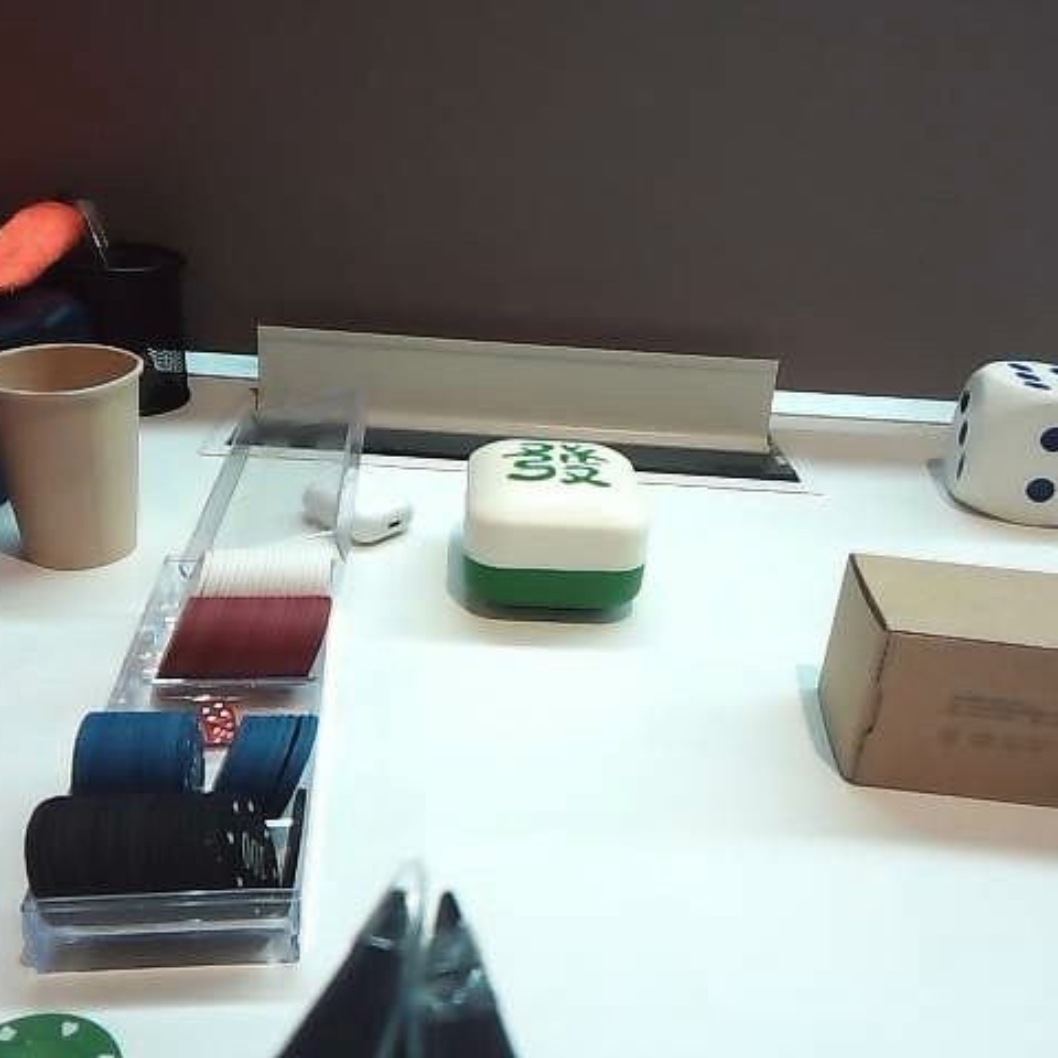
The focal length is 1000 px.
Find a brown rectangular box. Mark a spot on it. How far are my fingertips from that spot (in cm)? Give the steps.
Where the fingertips would meet: at (416, 932), depth ~ 9.5 cm
Brown rectangular box: at (973, 682), depth ~ 35.7 cm
Forward = object depth - fingertip depth = 35.7 - 9.5 = 26.2 cm
Right of the fingertips ~ 17.2 cm
Down from the fingertips ~ 1.6 cm
Total distance = sqrt(forward**2 + right**2 + down**2) = sqrt(26.2**2 + 17.2**2 + 1.6**2) = 31.4 cm
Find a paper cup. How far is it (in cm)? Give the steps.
Pixel: (62, 402)
Opposite edges: (56, 344), (56, 567)
Apparent span = 567 - 344 = 223 px
Real span ~ 10.8 cm
Depth = focal length * real span / apparent span = 1000 * 10.8 / 223 = 48.4 cm
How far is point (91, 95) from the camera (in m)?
0.660
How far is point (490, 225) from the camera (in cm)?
70.0
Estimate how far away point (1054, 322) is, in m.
0.733
